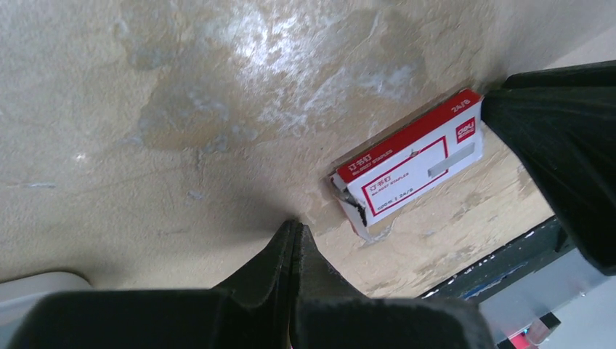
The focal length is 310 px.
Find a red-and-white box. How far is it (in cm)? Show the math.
Position in the image: (435, 147)
Opposite edges: (345, 211), (479, 113)
Span in pixels = √((479 - 345)² + (211 - 113)²) = 166 px
Physical span ≈ 7.3 cm
Distance = focal length × physical span / span in pixels = 310 × 7.3 / 166 = 13.6 cm
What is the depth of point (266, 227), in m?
0.144
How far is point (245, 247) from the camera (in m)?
0.147
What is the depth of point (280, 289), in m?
0.077
